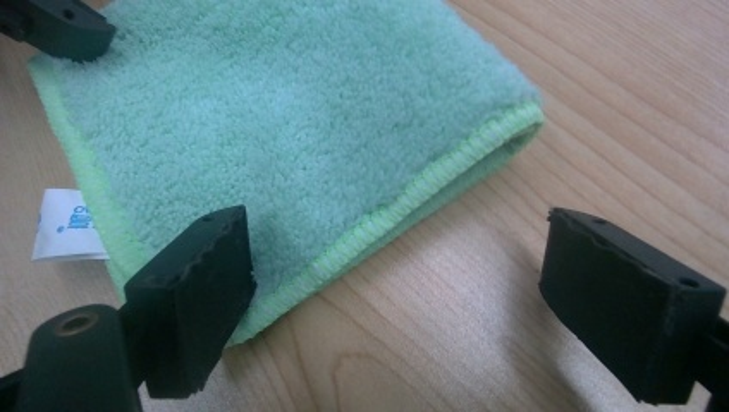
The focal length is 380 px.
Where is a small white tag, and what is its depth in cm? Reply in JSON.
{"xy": [67, 236], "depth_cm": 9.8}
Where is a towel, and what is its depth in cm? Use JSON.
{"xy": [325, 112], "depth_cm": 10.2}
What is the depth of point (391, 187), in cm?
9.2
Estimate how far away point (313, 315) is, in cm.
10.4
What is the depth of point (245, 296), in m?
0.084
